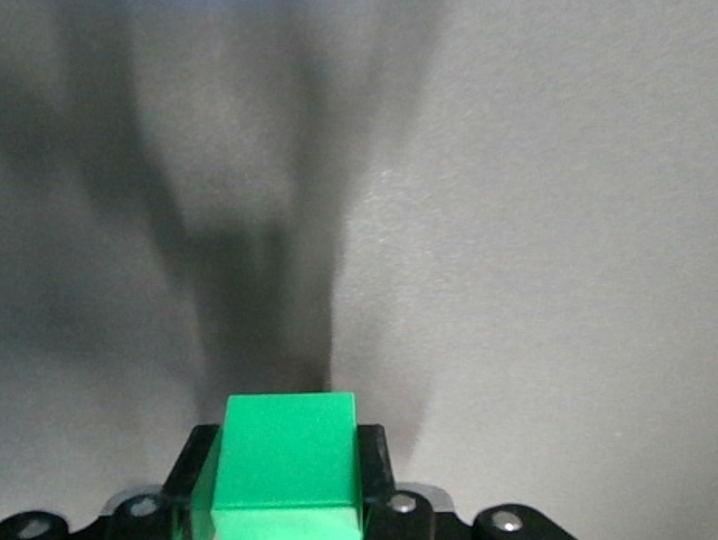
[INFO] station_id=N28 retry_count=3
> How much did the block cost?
I can't tell the block's price from the photo.
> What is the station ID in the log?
The station ID is N28.
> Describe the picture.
A green block sits between the black fingers of a gripper, with a plain grey surface and dark shadows beyond it.
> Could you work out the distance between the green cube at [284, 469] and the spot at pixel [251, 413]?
approximately 0.7 in
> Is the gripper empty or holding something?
The gripper appears to be holding a green block between its fingers.
